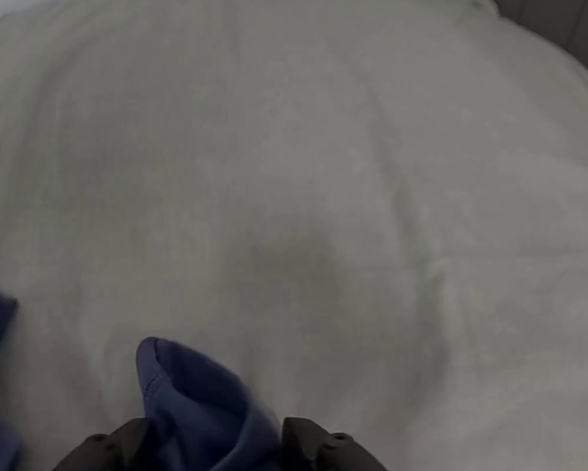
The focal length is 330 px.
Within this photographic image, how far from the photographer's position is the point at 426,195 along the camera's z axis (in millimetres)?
171

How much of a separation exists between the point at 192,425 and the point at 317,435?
0.040m

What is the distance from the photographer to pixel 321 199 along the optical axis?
158 mm

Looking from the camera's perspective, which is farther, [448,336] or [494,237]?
[494,237]

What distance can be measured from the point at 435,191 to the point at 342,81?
0.364 ft

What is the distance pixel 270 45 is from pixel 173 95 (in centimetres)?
11.1

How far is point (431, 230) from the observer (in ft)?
0.516

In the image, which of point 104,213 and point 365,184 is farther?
point 365,184

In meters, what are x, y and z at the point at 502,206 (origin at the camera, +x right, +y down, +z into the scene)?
(0.125, -0.020, 0.176)

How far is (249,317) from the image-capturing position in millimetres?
121

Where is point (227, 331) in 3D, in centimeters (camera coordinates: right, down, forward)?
(-2.4, 3.5, 11.7)

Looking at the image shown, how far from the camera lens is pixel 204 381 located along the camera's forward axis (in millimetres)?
100

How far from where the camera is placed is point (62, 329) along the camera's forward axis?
0.105m

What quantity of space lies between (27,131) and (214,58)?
15.0 centimetres

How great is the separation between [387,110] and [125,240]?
181 mm

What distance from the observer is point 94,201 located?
0.142 m

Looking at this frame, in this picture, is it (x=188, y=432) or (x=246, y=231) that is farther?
(x=246, y=231)

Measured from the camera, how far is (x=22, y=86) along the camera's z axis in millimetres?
206

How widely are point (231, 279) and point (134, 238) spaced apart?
0.048 meters

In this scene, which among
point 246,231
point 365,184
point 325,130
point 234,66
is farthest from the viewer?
point 234,66

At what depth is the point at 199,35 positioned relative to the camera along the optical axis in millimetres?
265

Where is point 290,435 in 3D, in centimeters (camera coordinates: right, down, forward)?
(0.1, 6.1, 9.1)

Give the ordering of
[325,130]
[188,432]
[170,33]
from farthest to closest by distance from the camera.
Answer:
[170,33]
[325,130]
[188,432]
